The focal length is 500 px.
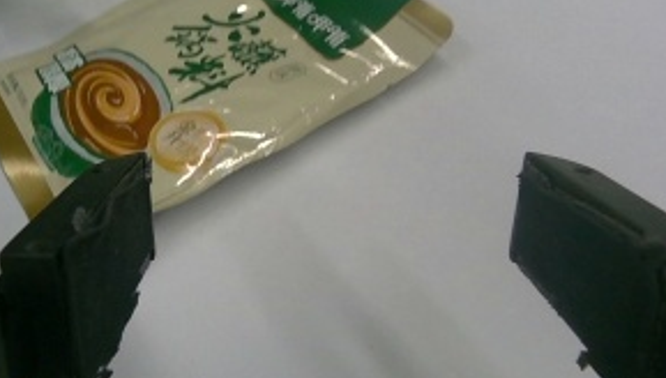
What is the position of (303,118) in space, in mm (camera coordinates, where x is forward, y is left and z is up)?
(197, 12, 28)

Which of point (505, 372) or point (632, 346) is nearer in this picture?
point (632, 346)

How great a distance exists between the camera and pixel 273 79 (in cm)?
20.6

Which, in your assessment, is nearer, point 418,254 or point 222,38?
point 418,254

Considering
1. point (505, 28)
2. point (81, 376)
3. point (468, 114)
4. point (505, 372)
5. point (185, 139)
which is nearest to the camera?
point (81, 376)

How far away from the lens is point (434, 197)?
0.19 meters

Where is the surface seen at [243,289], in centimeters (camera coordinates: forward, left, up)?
(17.5, 3.1, -3.5)

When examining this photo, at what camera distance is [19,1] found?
24.4cm

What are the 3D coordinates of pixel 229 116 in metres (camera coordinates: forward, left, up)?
(0.194, 0.041, 0.029)

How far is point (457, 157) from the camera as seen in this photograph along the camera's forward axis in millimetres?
199

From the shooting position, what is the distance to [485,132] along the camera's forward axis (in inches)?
8.08

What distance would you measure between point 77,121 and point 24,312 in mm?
149

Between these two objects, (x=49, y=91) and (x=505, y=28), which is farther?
(x=505, y=28)

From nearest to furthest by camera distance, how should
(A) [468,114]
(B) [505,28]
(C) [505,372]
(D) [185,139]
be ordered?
(C) [505,372] → (D) [185,139] → (A) [468,114] → (B) [505,28]

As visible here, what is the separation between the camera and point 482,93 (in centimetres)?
21.4

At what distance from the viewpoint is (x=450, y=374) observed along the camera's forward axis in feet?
0.54

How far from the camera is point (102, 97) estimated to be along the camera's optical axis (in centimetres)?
19.6

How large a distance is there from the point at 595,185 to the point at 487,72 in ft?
0.48

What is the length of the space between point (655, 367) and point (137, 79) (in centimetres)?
19.2

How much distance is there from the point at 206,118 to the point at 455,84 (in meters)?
0.11

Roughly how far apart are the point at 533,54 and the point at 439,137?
63 mm

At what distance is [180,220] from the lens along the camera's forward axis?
18.7 cm

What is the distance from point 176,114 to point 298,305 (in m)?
0.09
